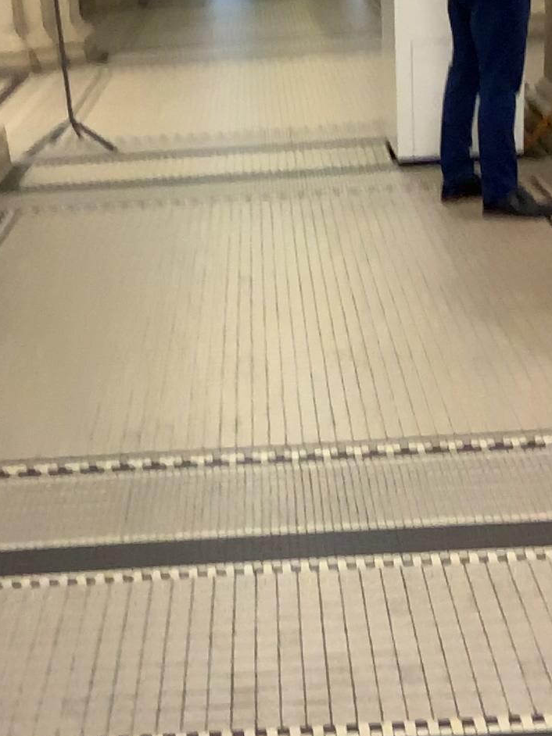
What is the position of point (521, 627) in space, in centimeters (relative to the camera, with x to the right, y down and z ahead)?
(46, 49, 239)

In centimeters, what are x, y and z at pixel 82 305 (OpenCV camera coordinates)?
(-64, -21, 412)

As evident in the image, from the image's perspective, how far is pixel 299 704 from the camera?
7.29 ft

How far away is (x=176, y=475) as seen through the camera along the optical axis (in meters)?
3.04

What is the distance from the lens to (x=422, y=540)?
2.69m

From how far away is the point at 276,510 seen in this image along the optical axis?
285cm

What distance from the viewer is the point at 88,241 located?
4738mm

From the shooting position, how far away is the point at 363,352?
11.9ft

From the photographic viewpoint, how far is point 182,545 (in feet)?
8.95

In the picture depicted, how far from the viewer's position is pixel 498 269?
4.18m

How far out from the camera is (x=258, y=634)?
95.2 inches
